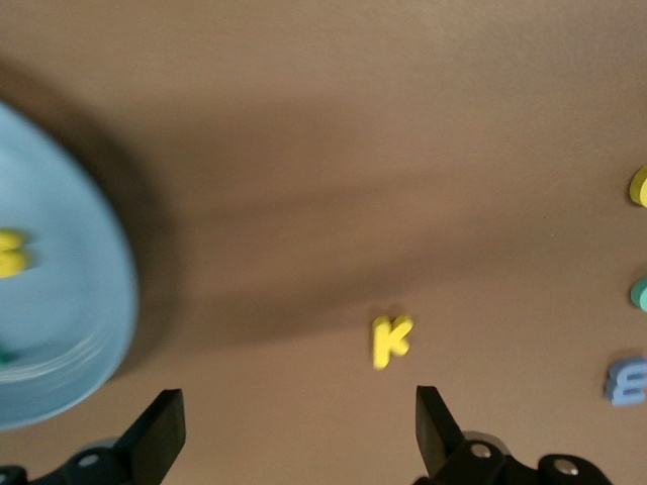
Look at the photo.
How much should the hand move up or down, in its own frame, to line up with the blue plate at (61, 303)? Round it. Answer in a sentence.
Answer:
Move 0.03m up.
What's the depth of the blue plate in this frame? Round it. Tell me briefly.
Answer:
0.21m, roughly.
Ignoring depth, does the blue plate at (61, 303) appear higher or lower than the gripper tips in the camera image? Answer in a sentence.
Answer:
In the camera image, the blue plate at (61, 303) appears higher than the gripper tips.
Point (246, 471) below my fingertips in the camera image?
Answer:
Yes.
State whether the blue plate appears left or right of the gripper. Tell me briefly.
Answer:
Left for the blue plate.
